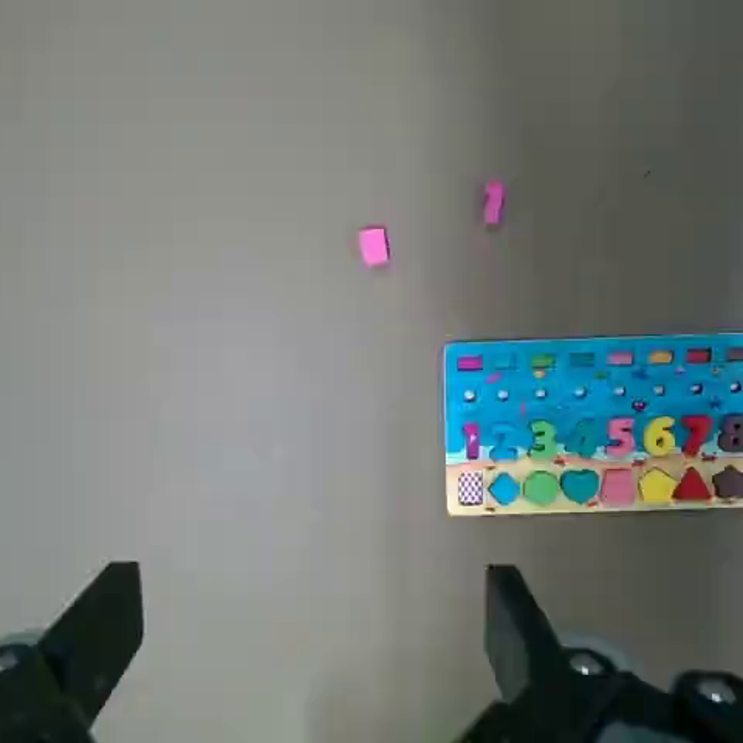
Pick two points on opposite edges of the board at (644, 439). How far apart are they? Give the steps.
Actual size ≈ 17.7 cm
Opposite edges: (641, 337), (647, 510)
Size in pixels = √((647 - 641)² + (510 - 337)²) = 173 px
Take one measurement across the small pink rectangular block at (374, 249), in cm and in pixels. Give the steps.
Actual size ≈ 3.6 cm
Opposite edges: (372, 226), (376, 265)
Size in pixels = √((376 - 372)² + (265 - 226)²) = 39 px
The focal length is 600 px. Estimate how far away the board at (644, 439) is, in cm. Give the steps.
Distance from the camera = focal length × actual size / size in pixels = 600 × 17.7 / 173 = 61.4 cm
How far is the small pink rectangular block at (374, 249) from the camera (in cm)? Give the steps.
Distance from the camera = focal length × actual size / size in pixels = 600 × 3.6 / 39 = 55.4 cm
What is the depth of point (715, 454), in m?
0.594
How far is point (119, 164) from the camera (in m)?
0.579
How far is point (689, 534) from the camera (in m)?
0.613
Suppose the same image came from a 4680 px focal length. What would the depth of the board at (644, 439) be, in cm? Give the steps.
Distance from the camera = focal length × actual size / size in pixels = 4680 × 17.7 / 173 = 478.8 cm
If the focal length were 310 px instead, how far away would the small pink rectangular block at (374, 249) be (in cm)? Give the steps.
Distance from the camera = focal length × actual size / size in pixels = 310 × 3.6 / 39 = 28.6 cm
